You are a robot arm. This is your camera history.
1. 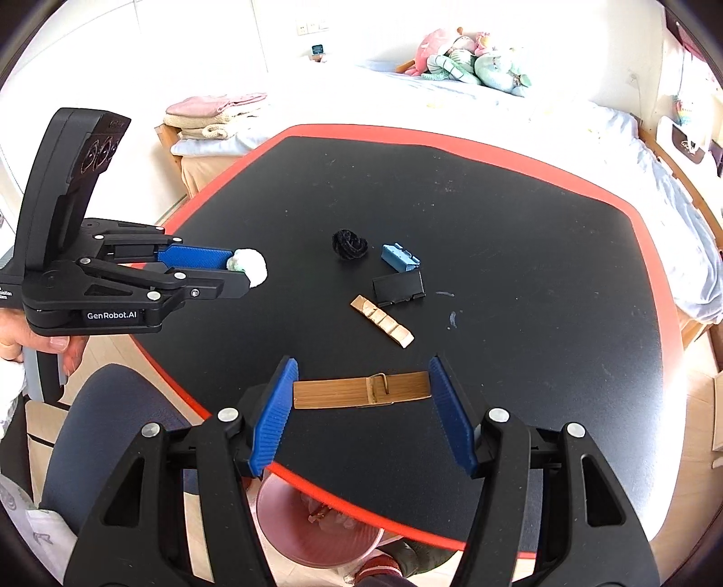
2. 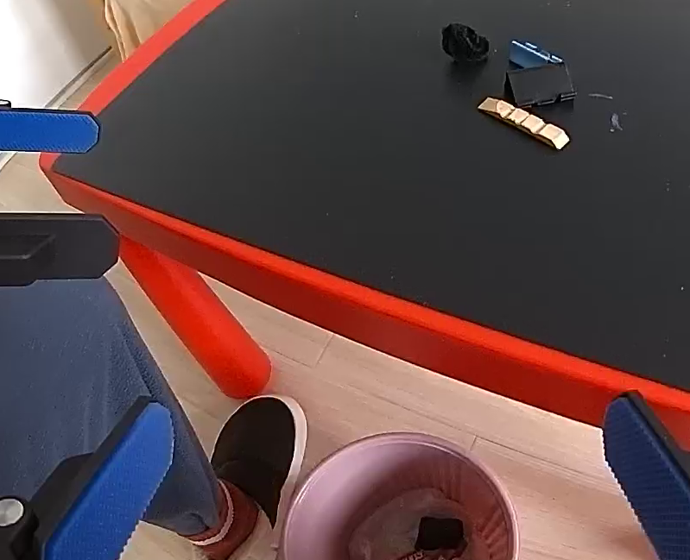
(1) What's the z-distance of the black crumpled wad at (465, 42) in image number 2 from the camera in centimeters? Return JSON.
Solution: {"estimate_cm": 32.4}
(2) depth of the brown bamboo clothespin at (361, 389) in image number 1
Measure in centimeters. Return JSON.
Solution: {"estimate_cm": 11.4}
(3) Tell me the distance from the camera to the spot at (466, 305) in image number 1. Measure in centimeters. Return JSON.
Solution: {"estimate_cm": 22.3}
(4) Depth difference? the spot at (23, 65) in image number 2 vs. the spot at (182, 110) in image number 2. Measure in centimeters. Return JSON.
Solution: {"estimate_cm": 90.3}
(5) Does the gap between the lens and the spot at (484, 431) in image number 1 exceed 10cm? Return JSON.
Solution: {"estimate": false}
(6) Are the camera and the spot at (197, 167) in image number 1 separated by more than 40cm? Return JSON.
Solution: {"estimate": true}
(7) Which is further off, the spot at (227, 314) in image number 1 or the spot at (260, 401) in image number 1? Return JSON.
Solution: {"estimate": "spot at (227, 314) in image number 1"}
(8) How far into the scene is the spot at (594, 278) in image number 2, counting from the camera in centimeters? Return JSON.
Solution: {"estimate_cm": 22.8}
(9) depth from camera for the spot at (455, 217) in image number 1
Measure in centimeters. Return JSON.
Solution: {"estimate_cm": 28.8}
